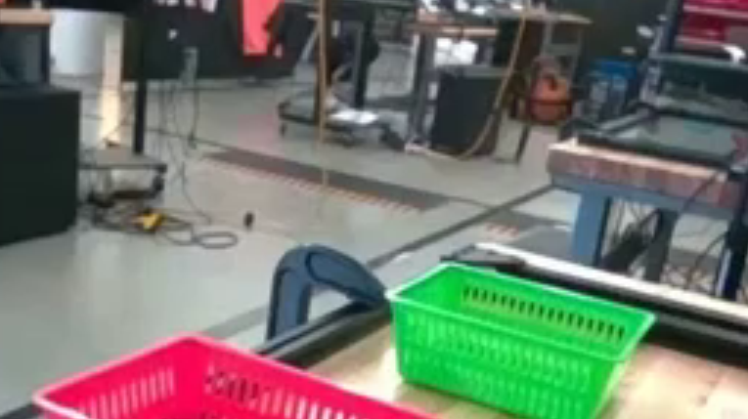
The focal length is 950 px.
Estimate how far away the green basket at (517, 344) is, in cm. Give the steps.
Actual size ≈ 14.0 cm
Edges: (395, 314), (619, 374)
Apparent size = √((619 - 395)² + (374 - 314)²) = 232 px
Depth = focal length · actual size / apparent size = 950 · 14.0 / 232 = 57.3 cm
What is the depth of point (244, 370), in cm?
47.5
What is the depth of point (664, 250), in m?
2.75
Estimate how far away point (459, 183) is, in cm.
522.7
